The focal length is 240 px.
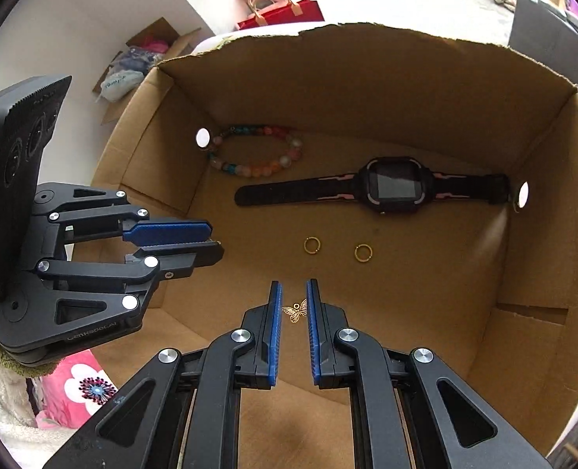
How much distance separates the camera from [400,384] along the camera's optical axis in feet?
0.210

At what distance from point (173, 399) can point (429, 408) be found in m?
0.074

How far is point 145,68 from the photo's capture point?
27.86 inches

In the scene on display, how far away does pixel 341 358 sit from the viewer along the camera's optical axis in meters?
0.073

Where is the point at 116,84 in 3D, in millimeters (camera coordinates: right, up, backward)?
(-738, 632, -684)

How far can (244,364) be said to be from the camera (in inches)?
2.80

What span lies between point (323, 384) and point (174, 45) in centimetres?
117.8

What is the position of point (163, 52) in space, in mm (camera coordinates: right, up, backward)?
(-550, 782, -718)

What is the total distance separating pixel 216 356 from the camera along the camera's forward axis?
0.069m

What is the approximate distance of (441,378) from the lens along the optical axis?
55 millimetres

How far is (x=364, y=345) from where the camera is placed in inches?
2.88

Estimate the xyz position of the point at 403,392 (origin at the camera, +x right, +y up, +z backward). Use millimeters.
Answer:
(37, -53, -61)

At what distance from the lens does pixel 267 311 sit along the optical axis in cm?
9.8

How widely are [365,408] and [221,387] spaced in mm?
39

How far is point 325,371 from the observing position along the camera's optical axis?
0.223ft
